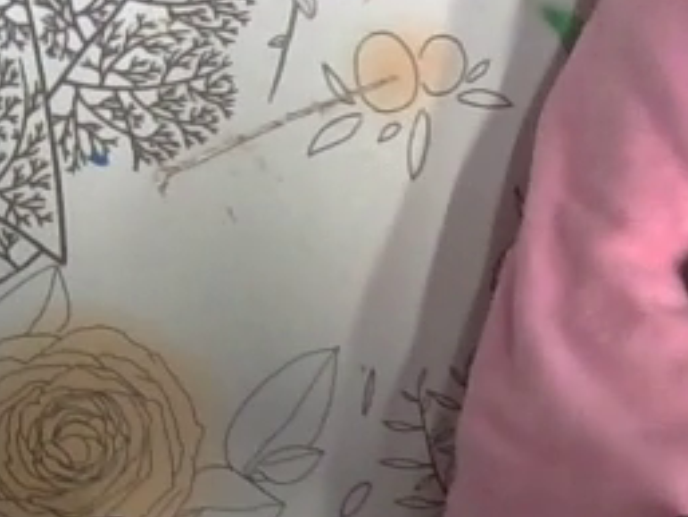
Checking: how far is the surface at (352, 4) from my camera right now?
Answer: 17.4cm.
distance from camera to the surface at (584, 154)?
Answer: 15.8cm.
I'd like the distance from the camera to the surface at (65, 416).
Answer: 16.1cm.
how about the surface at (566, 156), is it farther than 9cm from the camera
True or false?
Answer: True.
